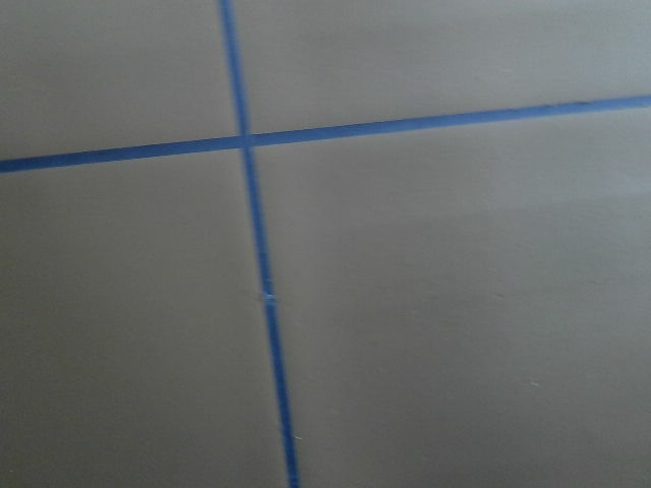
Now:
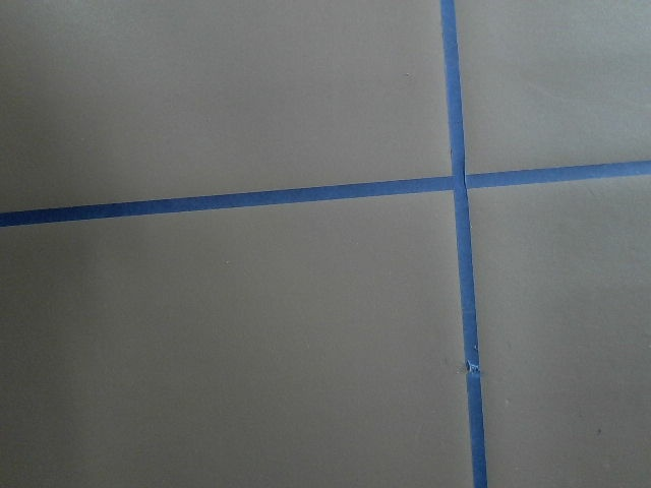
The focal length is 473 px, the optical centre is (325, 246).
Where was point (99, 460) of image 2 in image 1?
out of view
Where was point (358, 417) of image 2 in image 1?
[176, 343]
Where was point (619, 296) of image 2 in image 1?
[383, 231]
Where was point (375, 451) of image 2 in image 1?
[192, 371]
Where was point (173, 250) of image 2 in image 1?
out of view
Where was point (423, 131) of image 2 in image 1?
[211, 101]
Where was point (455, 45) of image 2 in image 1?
[232, 25]
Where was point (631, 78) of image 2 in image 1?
[382, 48]
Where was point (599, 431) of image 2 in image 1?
[373, 342]
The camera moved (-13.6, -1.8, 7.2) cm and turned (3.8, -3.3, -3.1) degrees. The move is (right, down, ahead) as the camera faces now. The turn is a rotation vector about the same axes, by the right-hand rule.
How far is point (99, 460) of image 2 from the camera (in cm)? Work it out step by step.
In image 1: out of view, so can't triangulate
Depth ≈ 34.8 cm
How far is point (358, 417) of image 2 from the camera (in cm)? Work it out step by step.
In image 1: (176, 343)
Lens distortion: small
Without the rotation = (176, 343) rotated by (-3.8, 3.3, 3.1) degrees = (198, 367)
Parallax in x = 198 - 358 = -160 px
Pixels from centre = 198 - 325 = -127 px
Depth = (focal length · move right - pixels from centre · move ahead) / parallax = (473 · (-13.6) - (-127) · 7.2) / (-160) = (-6432.8 - (-914.4)) / (-160) = -5518.4 / (-160) = 34.5 cm
